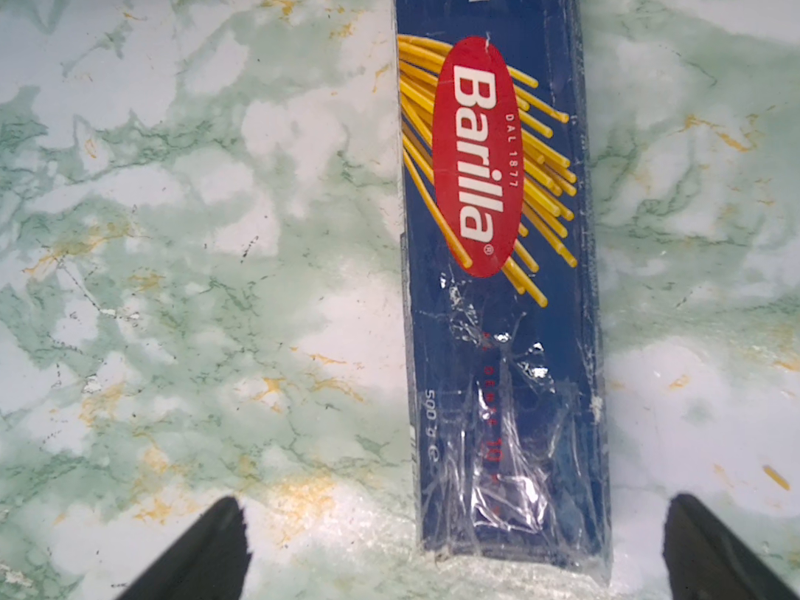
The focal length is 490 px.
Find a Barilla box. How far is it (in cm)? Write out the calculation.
Pixel: (495, 308)
Endpoints: (403, 199), (585, 188)
Span in pixels = sqrt((585 - 403)^2 + (199 - 188)^2) = 182 px
True span: about 6.6 cm
Distance from the camera = focal length * true span / span in pixels = 490 * 6.6 / 182 = 17.8 cm
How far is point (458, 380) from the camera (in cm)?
16.9
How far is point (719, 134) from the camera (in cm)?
19.4
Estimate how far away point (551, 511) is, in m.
0.16
